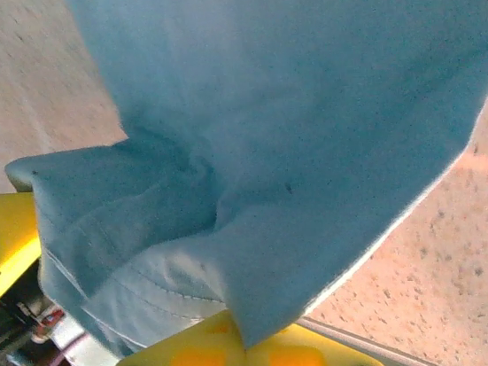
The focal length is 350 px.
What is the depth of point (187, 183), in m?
0.18
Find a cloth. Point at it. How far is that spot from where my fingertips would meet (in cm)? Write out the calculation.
Where the fingertips would meet: pixel (246, 328), depth: about 9.3 cm
Cloth: pixel (294, 113), depth: about 15.2 cm
Forward = object depth - fingertip depth = 15.2 - 9.3 = 5.9 cm
Right of the fingertips: about 2.2 cm
Down from the fingertips: about -7.2 cm
Total distance = sqrt(forward^2 + right^2 + down^2) = sqrt(5.9^2 + 2.2^2 + (-7.2)^2) = 9.6 cm
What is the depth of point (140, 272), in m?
0.13
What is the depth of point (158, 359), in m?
0.07
